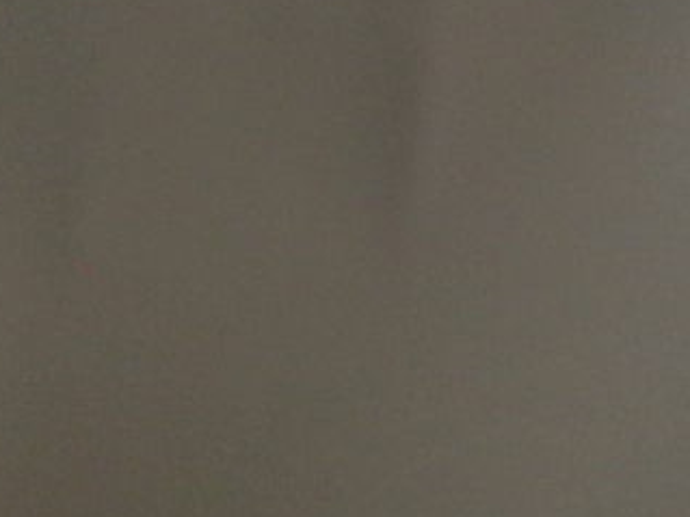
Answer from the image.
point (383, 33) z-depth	11.9 inches
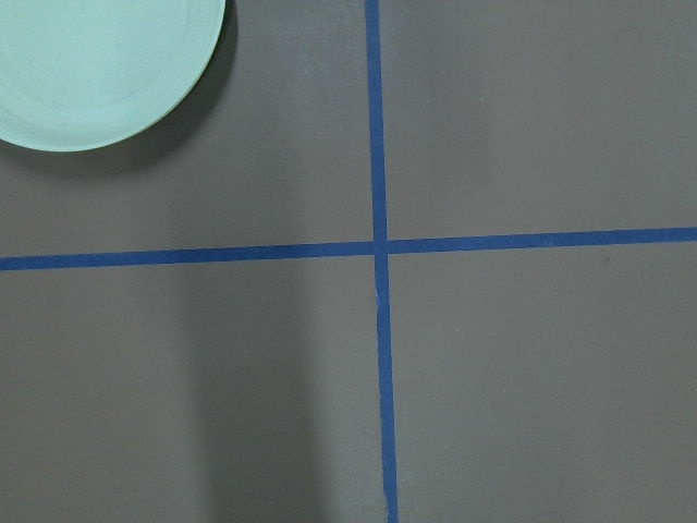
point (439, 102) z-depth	14.5 inches
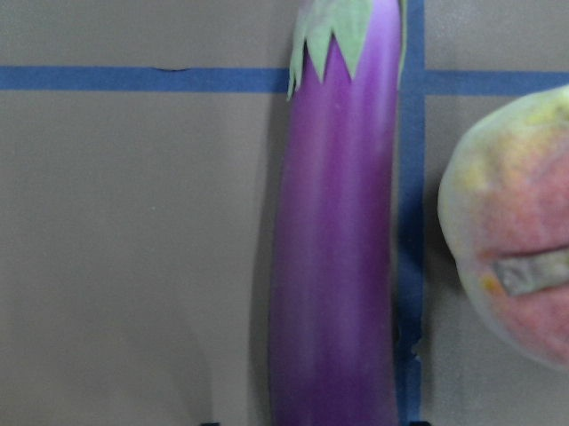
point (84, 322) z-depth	6.4 inches
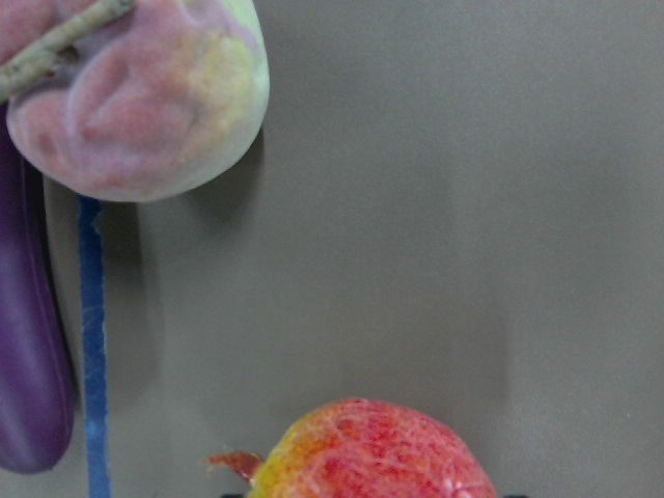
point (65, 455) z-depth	7.6 inches
